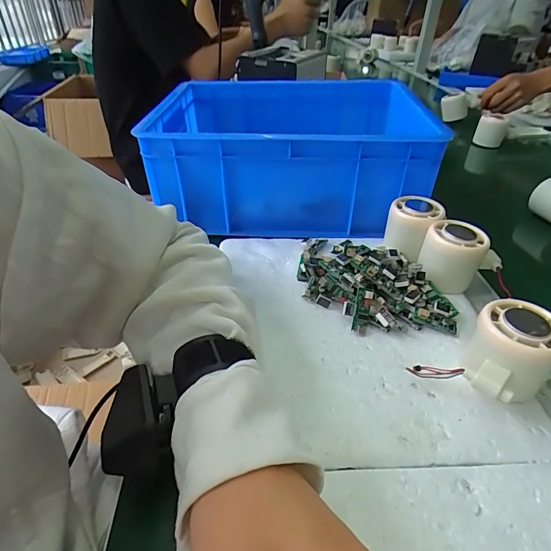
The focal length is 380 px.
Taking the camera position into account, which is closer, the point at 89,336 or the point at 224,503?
the point at 224,503

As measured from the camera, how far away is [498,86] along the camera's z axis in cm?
82.1

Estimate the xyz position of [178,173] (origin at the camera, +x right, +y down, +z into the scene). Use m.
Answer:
(-0.108, -0.114, 0.420)

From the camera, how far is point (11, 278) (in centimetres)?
20.5

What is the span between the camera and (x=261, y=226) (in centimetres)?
46.7

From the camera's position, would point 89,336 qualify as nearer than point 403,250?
Yes

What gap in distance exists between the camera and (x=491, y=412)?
0.876 ft

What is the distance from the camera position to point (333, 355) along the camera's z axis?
308 mm

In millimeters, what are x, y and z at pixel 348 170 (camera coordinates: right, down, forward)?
(78, -113, 409)

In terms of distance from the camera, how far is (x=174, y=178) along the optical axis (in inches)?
16.50

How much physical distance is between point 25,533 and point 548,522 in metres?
0.312

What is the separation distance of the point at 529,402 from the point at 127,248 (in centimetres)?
30.6

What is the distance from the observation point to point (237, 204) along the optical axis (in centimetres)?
44.9

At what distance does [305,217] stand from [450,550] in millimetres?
338

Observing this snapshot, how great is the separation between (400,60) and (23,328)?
1810mm

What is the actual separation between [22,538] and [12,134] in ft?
0.788

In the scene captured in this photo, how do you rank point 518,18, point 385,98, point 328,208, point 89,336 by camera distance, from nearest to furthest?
point 89,336, point 328,208, point 385,98, point 518,18

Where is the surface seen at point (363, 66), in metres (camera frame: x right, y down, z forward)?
(0.371, -0.879, 1.591)

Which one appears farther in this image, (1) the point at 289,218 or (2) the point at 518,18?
(2) the point at 518,18

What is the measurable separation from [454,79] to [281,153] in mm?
1042

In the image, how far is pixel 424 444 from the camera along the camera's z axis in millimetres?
250

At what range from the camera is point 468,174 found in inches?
33.95

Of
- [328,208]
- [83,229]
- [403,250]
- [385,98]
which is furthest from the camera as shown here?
[385,98]
